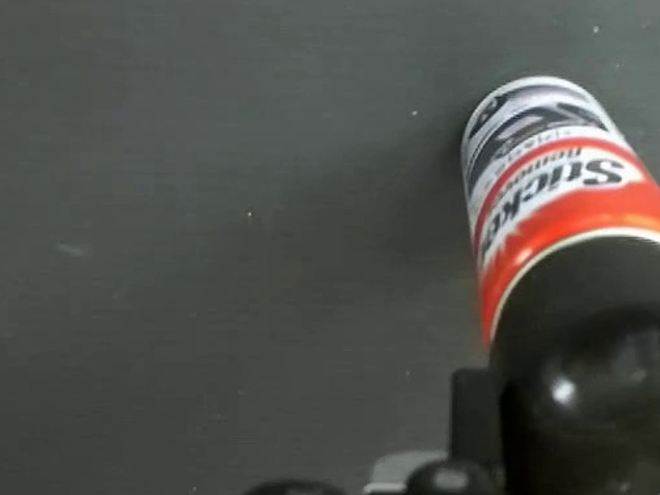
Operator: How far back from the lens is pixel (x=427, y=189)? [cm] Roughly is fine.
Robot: 34 cm.
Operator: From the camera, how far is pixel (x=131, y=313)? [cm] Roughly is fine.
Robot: 37 cm.
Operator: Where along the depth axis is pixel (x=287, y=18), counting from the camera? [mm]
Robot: 323 mm.
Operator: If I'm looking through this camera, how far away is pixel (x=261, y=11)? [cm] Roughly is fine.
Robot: 32 cm.
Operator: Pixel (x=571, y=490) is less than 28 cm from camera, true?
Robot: Yes.
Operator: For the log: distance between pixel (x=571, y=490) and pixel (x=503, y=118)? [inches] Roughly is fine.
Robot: 6 in.
